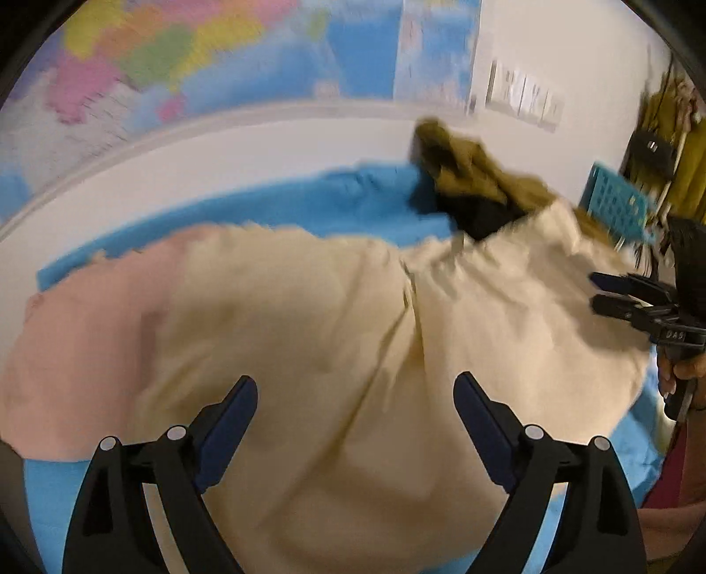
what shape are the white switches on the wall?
They're rectangular.

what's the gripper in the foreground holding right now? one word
Nothing

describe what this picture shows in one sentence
A wrist camera view of a cream garment spread over a blue surface next to pink and olive fabric, with black gripper fingers in front, another black gripper held by a hand on the right, and a colorful map on the wall behind.

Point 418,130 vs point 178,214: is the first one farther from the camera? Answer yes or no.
yes

